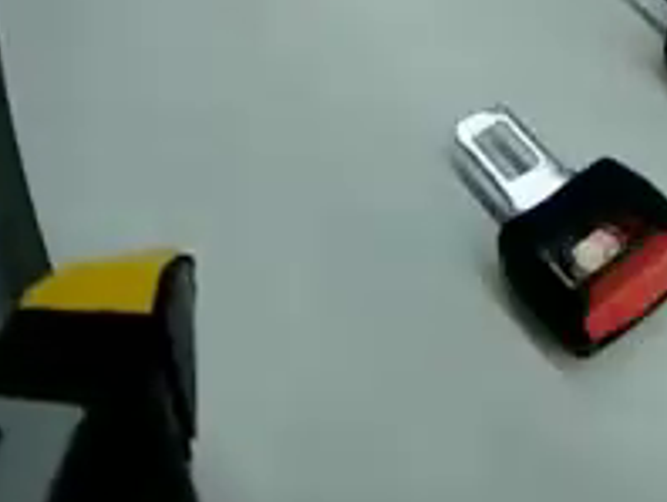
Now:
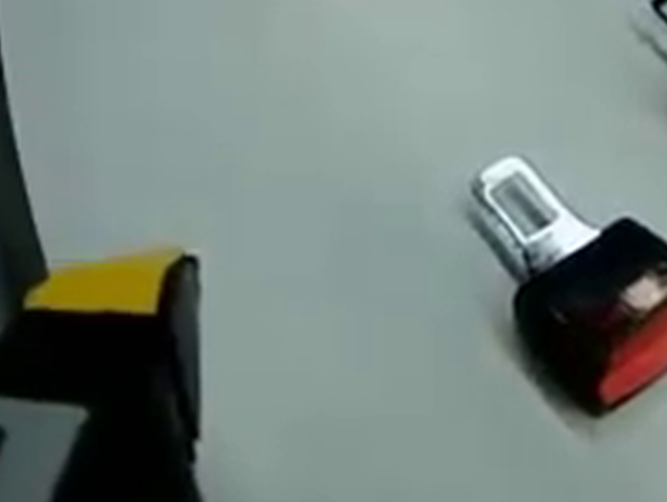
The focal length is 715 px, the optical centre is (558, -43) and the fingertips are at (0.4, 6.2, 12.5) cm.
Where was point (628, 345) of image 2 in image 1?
[612, 281]
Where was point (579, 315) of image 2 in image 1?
[562, 253]
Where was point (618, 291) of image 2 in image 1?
[600, 228]
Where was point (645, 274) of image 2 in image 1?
[627, 212]
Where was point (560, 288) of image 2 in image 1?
[543, 227]
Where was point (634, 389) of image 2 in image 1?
[620, 327]
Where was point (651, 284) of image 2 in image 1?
[634, 221]
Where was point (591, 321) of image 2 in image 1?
[574, 259]
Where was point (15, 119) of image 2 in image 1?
[10, 100]
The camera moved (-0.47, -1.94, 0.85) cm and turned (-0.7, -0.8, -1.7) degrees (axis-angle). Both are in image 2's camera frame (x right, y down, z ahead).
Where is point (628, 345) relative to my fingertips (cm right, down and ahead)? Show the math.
Same point in image 1: (612, 281)
Lens distortion: too large to triangulate
Depth ≈ 17.6 cm
Right of the camera ≈ 1.9 cm
Down from the camera ≈ 10.7 cm
From the fingertips = (right, down, depth) − fingertips = (1.9, 10.7, 17.6) − (0.4, 6.2, 12.5) = (1.5, 4.5, 5.1) cm
Between the fingers? no
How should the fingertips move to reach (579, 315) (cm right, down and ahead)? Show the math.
Same point in image 1: (562, 253)
Lens distortion: too large to triangulate
Depth ≈ 18.1 cm
Right of the camera ≈ 0.6 cm
Down from the camera ≈ 9.9 cm
From the fingertips = (right, down, depth) − fingertips = (0.6, 9.9, 18.1) − (0.4, 6.2, 12.5) = (0.2, 3.7, 5.6) cm
Between the fingers? no
